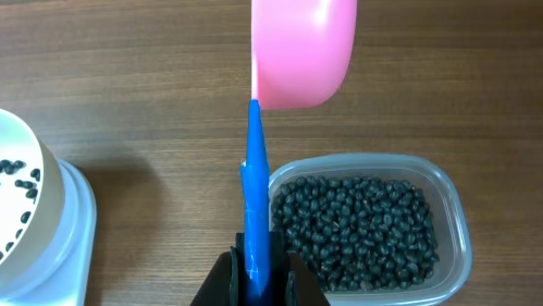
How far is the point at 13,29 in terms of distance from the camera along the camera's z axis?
18.75 inches

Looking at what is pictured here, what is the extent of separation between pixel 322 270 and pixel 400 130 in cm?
18.1

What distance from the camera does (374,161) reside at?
0.972ft

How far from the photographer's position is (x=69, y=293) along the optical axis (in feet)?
1.050

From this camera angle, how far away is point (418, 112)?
0.391 metres

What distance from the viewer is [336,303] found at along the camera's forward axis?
26.2 cm

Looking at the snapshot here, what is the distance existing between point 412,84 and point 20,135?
1.344 feet

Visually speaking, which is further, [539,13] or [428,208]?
[539,13]

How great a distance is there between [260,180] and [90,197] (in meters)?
0.325

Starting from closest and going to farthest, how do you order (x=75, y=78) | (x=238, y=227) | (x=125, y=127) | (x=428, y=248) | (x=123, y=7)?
(x=428, y=248) → (x=238, y=227) → (x=125, y=127) → (x=75, y=78) → (x=123, y=7)

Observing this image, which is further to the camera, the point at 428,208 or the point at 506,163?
the point at 506,163

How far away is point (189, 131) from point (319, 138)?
0.146 m

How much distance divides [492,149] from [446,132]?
4.7 cm

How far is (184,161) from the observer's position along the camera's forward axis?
387 millimetres

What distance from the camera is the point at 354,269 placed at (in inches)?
11.66

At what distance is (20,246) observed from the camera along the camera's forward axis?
262mm

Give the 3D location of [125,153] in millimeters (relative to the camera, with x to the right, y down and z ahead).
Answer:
(-165, 0, 395)

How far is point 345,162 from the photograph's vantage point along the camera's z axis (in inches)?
11.75

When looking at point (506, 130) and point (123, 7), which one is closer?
point (506, 130)

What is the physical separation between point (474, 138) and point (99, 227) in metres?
0.406

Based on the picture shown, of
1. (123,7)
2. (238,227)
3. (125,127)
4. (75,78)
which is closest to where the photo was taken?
(238,227)

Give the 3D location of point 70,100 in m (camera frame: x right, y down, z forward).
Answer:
(-0.249, -0.065, 0.427)

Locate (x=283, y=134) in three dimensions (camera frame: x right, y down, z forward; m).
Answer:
(0.013, -0.021, 0.392)
